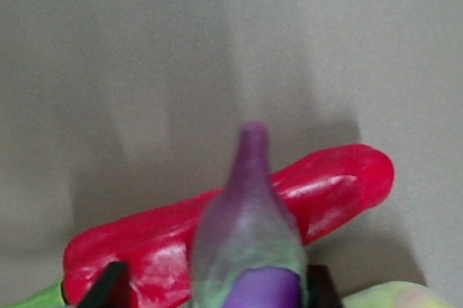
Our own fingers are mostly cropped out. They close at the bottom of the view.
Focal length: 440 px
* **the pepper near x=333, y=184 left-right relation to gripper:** right
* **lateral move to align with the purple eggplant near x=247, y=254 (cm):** right 1.1
